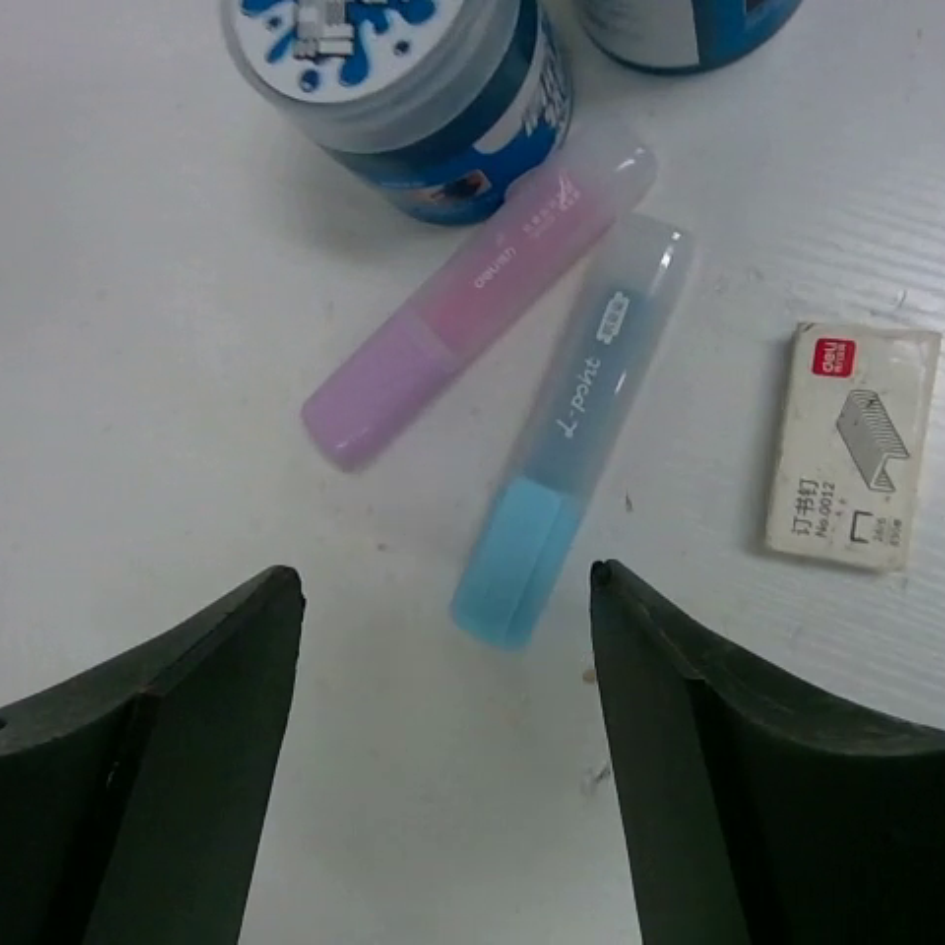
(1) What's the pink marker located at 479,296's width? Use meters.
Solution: 0.025 meters.
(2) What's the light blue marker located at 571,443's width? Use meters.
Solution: 0.023 meters.
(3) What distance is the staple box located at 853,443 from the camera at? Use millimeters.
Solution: 177 millimeters.
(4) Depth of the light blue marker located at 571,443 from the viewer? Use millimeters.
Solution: 199 millimeters.
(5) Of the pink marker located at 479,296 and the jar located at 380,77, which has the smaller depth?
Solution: The jar.
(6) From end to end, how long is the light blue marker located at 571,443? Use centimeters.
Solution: 11.7 centimeters.
